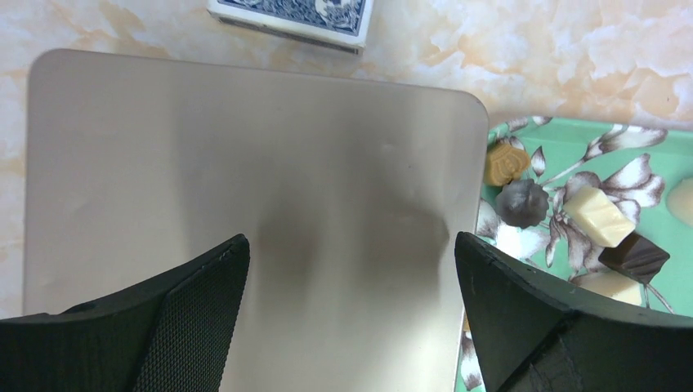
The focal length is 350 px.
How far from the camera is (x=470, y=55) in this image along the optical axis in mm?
216

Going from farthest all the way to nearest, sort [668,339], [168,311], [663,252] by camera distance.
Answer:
[663,252], [168,311], [668,339]

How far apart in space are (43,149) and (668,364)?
0.679ft

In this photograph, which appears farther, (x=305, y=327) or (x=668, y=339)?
(x=305, y=327)

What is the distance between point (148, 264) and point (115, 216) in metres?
0.025

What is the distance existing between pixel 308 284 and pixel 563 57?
0.204 m

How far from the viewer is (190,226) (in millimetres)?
151

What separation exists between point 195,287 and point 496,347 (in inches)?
3.53

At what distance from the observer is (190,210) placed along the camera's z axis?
15.1 cm

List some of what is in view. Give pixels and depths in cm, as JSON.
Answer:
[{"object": "card deck", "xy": [294, 17], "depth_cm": 19.5}]

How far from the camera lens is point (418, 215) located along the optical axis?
0.502 ft

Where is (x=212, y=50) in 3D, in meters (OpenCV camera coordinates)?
(-0.085, -0.088, 0.212)

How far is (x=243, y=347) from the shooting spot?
0.509 feet

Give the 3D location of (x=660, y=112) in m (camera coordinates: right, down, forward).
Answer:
(0.194, -0.053, 0.220)

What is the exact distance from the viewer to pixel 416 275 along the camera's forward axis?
154 mm

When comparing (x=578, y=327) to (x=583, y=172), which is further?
(x=583, y=172)

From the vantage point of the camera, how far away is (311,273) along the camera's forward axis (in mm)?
153

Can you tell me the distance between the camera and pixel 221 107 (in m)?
0.149
